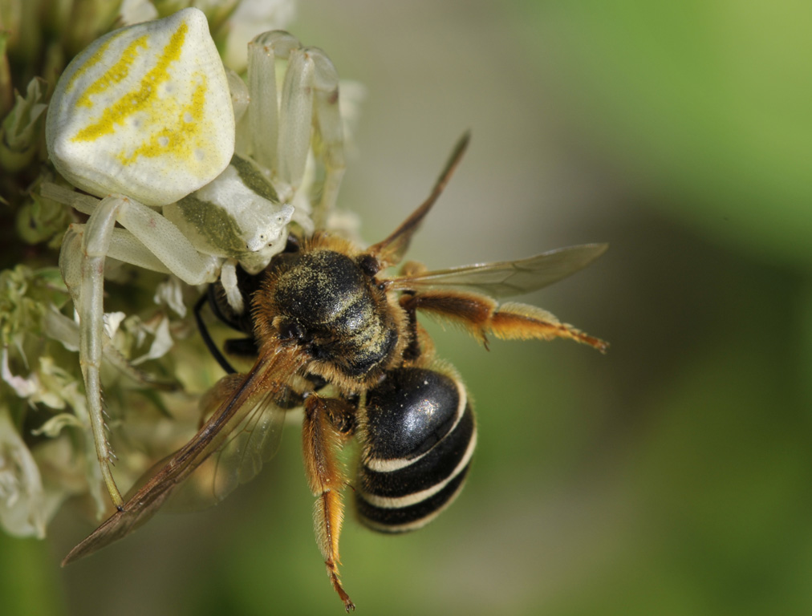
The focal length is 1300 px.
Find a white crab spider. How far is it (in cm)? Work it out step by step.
Location: (185, 162)
Opposite edges: (95, 447), (266, 32)
Span in the image = sqrt((266 - 95)**2 + (447 - 32)**2) = 449 px
True span ~ 1.3 cm
Distance = focal length * true span / span in the image = 1300 * 1.3 / 449 = 3.8 cm
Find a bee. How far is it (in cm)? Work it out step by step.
Location: (351, 378)
Opposite edges: (66, 560), (602, 248)
Span in the image = sqrt((602 - 66)**2 + (560 - 248)**2) = 620 px
True span ~ 1.9 cm
Distance = focal length * true span / span in the image = 1300 * 1.9 / 620 = 4.0 cm
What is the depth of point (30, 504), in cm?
4.3
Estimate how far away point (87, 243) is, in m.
0.036
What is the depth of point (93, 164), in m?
0.037
